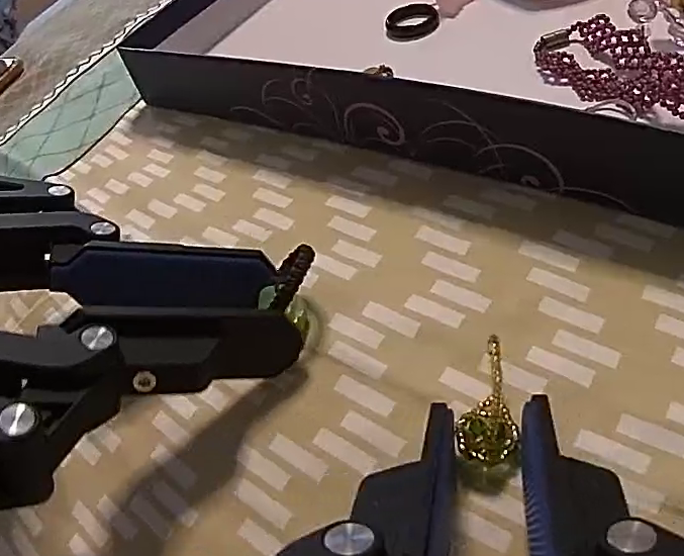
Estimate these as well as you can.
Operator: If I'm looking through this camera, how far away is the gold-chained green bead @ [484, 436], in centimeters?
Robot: 12.4
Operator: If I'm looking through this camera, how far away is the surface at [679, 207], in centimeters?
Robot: 13.7
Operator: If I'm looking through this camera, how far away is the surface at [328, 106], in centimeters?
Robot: 19.2
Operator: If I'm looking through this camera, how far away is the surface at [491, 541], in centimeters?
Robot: 11.2
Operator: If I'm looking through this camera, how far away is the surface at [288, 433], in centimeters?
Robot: 14.3
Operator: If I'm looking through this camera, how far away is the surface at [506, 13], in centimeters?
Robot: 23.0
